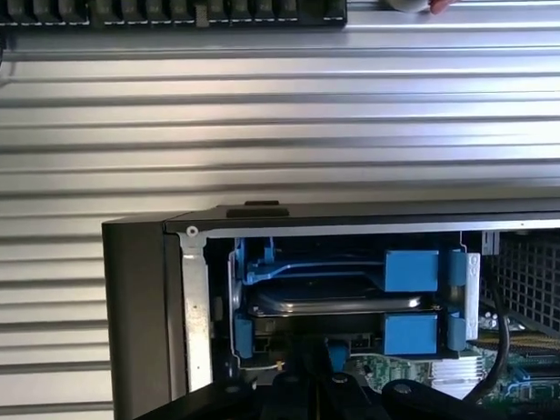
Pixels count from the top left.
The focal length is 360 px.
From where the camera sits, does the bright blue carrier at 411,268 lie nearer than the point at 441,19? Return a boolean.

true

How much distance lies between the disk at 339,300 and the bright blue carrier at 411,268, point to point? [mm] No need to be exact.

39mm

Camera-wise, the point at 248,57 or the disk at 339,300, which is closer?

the disk at 339,300

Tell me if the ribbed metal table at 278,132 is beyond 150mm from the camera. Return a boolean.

true

